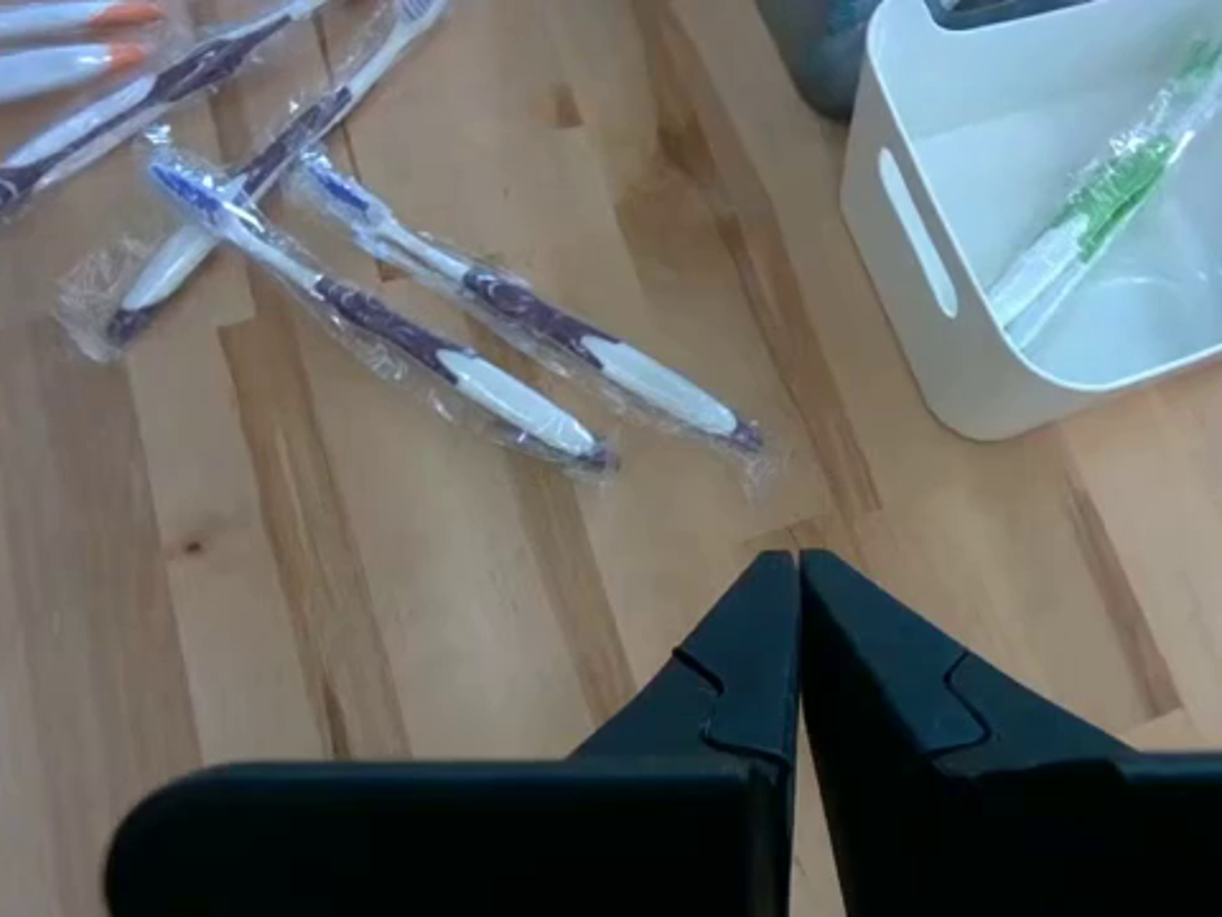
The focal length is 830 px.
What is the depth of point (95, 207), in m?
0.291
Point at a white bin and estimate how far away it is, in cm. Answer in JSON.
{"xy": [1146, 230], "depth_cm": 32.3}
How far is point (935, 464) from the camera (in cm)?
29.7
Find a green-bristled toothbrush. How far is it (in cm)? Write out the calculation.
Location: (1121, 166)
Edges: (1108, 143), (1155, 182)
Size in the image = √((1155 − 1108)² + (182 − 143)²) = 61 px
True size ≈ 2.3 cm
Distance = focal length × true size ÷ size in the image = 830 × 2.3 ÷ 61 = 31.3 cm
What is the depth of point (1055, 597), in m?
0.289
